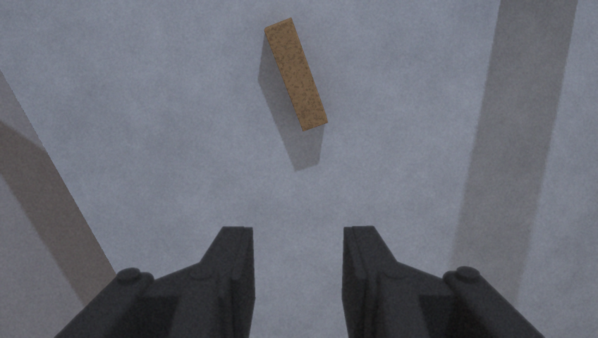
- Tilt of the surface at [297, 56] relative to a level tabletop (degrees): 0°
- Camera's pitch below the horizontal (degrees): 66°
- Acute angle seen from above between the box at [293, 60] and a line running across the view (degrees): 70°
